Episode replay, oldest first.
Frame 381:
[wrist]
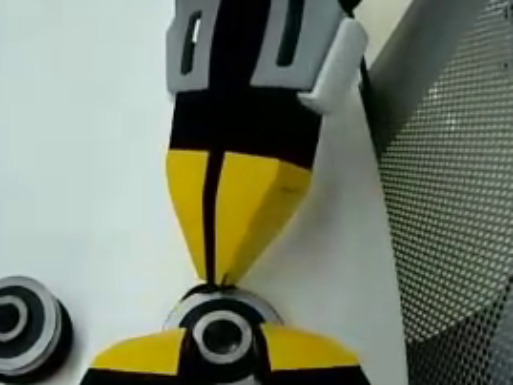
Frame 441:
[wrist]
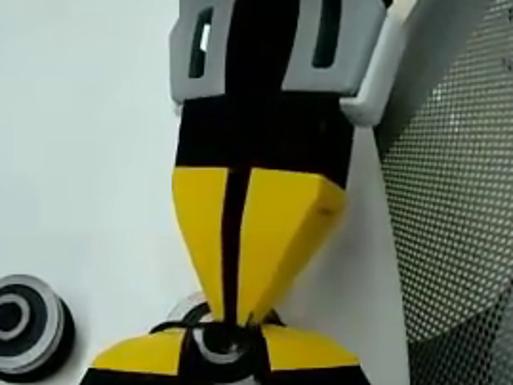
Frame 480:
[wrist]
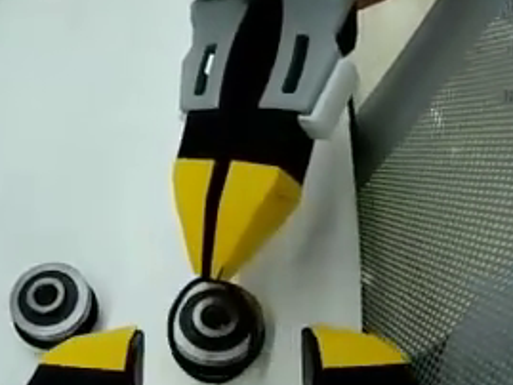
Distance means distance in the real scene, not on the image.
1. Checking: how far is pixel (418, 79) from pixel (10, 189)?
about 29.4 cm
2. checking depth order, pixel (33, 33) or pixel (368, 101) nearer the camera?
pixel (368, 101)
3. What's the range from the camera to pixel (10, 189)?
about 23.5 cm
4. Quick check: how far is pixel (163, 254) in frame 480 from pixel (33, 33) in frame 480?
about 36.7 cm
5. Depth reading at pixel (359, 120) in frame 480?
about 31.5 cm
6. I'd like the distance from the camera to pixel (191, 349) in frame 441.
about 12.1 cm
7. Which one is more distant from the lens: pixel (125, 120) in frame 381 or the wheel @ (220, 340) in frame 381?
pixel (125, 120) in frame 381
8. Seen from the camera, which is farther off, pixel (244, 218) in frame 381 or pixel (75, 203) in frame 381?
pixel (75, 203) in frame 381
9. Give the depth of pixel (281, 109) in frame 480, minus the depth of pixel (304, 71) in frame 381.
3.1 cm
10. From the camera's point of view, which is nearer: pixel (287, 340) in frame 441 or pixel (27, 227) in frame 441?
pixel (287, 340) in frame 441
